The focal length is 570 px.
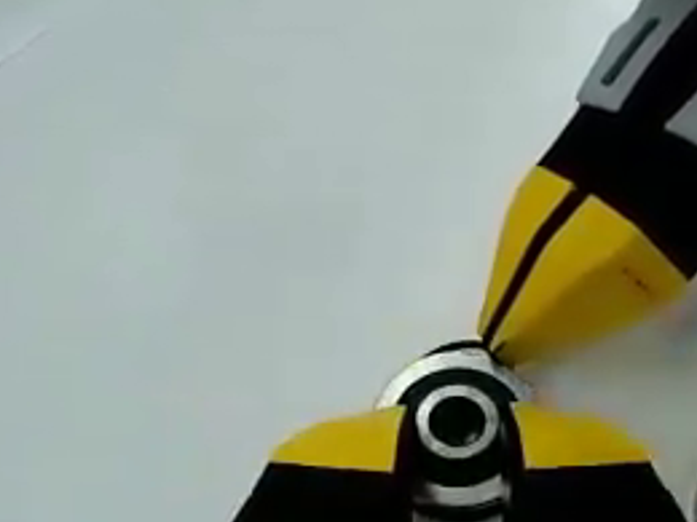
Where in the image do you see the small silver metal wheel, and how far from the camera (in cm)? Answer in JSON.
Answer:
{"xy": [454, 416], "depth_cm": 13.2}

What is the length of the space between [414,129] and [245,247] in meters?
0.085

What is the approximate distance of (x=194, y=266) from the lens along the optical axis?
202 mm

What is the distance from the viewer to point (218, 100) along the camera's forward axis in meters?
0.269

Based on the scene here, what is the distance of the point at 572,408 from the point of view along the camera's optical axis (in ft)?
0.472

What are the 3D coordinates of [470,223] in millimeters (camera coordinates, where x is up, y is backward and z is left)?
(13, -191, -42)

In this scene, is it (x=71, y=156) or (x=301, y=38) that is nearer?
(x=71, y=156)

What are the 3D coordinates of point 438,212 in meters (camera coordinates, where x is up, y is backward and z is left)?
(0.017, -0.198, -0.032)

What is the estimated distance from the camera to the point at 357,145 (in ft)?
0.749

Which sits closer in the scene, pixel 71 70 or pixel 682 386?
pixel 682 386

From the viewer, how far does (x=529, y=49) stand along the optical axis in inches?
9.97

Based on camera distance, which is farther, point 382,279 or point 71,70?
point 71,70

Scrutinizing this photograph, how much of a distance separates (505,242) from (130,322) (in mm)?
131

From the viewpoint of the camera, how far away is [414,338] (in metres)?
0.169

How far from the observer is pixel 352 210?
0.206 metres

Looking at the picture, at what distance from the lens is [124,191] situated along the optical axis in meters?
0.236

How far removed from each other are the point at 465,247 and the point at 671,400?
83 millimetres

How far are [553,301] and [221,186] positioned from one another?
15.0cm
